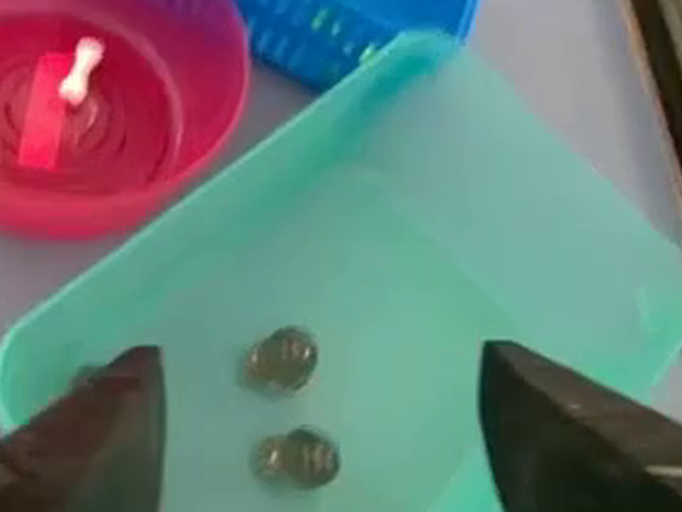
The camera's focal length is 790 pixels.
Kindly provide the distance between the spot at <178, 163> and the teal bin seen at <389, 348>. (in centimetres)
Straight line: 9.8 cm.

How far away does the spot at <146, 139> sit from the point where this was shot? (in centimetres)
Depth: 27.2 cm.

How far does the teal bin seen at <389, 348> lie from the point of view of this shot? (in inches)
That's 11.1 in.

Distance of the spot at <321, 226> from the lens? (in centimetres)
It's about 28.9 cm away.

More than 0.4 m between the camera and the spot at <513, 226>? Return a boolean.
False

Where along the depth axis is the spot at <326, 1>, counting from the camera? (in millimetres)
That's 265 mm.

